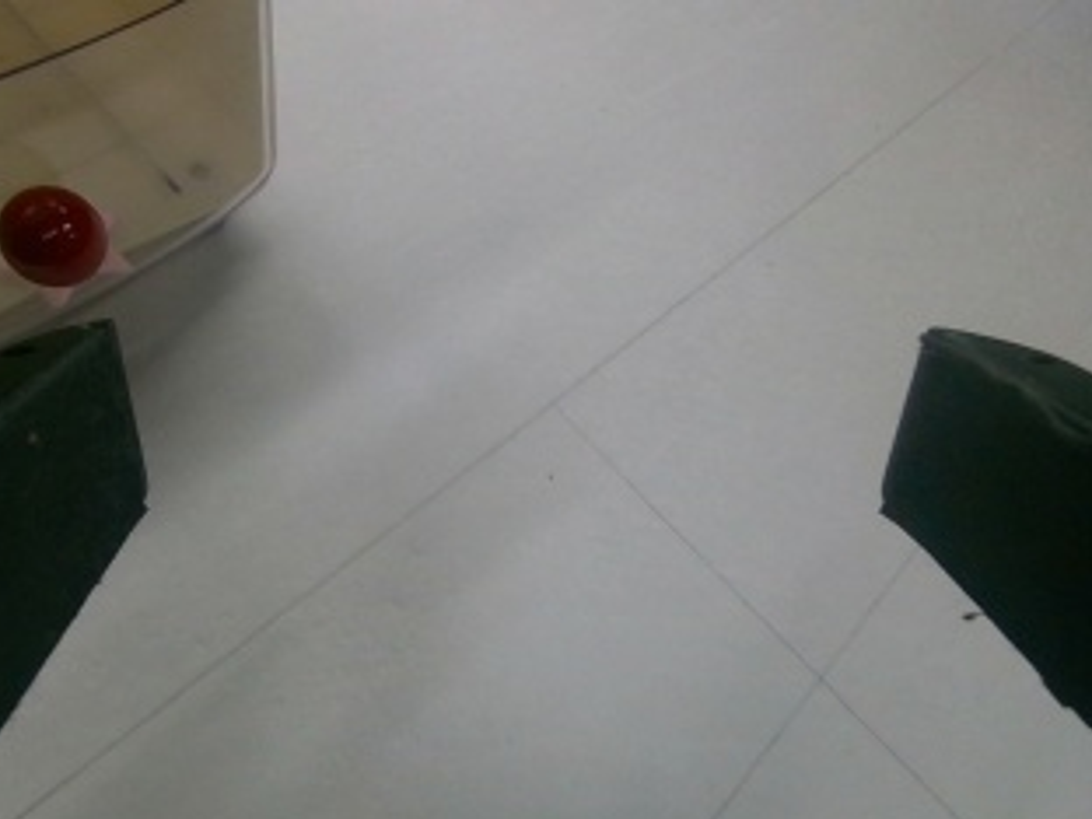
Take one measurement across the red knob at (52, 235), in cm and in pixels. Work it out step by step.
Real span ≈ 1.7 cm
Opposite edges: (52, 187), (52, 285)
Apparent span = 285 - 187 = 98 px
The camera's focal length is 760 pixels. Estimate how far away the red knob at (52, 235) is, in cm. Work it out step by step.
Depth = focal length · real span / apparent span = 760 · 1.7 / 98 = 13.2 cm
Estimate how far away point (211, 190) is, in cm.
18.6
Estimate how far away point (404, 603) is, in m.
0.17
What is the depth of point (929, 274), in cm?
25.1
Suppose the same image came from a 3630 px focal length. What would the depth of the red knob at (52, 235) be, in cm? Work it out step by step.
Depth = focal length · real span / apparent span = 3630 · 1.7 / 98 = 63.0 cm
